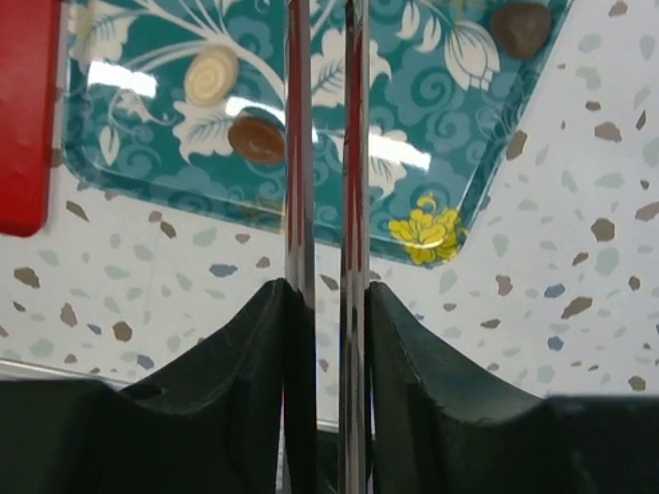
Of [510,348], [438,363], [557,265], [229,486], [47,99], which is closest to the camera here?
[229,486]

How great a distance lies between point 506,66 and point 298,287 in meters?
0.249

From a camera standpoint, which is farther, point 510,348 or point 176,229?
point 510,348

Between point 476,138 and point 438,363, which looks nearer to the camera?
point 438,363

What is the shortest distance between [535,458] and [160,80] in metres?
0.321

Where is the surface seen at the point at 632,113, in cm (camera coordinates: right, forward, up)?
(19.8, 33.7, 8.7)

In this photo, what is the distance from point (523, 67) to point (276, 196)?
0.175 m

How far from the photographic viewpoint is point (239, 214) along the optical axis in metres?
0.348

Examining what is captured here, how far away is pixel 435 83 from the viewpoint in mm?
320

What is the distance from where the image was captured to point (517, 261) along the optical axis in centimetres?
38.8

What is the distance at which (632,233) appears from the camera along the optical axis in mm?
380

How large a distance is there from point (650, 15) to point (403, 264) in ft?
0.721

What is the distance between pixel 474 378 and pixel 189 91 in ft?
0.888

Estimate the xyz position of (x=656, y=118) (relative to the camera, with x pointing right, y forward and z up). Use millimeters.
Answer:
(215, 339, 84)

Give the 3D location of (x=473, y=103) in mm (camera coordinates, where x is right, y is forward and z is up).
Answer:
(90, 327, 90)

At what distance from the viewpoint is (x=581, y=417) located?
0.033 m

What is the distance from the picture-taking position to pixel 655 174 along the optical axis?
35.8 centimetres

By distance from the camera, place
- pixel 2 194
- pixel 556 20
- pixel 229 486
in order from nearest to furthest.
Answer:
pixel 229 486 < pixel 556 20 < pixel 2 194

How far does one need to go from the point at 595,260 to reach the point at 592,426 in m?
0.400

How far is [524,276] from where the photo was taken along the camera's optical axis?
15.53 inches

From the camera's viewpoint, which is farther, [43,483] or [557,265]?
[557,265]

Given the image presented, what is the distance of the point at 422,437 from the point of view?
0.059m

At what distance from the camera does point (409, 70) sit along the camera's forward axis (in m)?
0.315
